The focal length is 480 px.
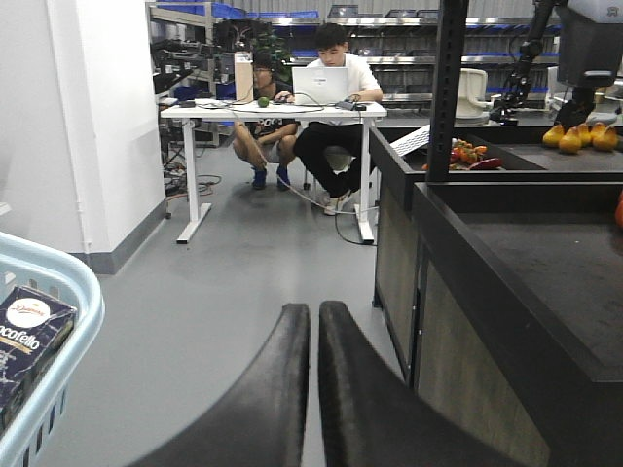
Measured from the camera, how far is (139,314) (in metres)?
2.021

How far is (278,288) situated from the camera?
2.239 meters

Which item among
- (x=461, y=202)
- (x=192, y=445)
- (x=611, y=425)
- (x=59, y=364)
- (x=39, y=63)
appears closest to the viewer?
(x=192, y=445)

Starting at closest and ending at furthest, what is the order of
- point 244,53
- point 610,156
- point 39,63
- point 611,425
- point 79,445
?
point 611,425, point 79,445, point 610,156, point 39,63, point 244,53

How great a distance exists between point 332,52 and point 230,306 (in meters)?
1.685

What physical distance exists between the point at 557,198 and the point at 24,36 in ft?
6.876

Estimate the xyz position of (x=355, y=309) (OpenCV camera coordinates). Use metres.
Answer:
(0.199, 0.395, 2.060)

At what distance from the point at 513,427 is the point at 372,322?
1.254 m

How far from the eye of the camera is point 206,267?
8.075ft

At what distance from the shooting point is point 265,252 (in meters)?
2.639

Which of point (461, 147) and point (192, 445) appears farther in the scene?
point (461, 147)

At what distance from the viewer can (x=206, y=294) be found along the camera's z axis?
7.170ft

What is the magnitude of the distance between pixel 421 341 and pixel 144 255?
1.783m

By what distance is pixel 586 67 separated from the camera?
221.3 centimetres

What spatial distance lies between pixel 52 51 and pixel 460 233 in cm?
194.0

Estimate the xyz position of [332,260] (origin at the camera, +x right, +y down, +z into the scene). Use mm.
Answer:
(123, 226, 2547)

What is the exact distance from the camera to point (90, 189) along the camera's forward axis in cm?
225.6

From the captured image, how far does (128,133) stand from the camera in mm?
2541

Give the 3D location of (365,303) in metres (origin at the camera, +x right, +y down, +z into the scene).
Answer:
(0.247, 0.376, 2.115)

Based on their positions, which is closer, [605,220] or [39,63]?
[605,220]

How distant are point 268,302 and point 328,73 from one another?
4.613 feet

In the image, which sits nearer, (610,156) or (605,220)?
(605,220)

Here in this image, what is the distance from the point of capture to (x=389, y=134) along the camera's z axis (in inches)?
74.69
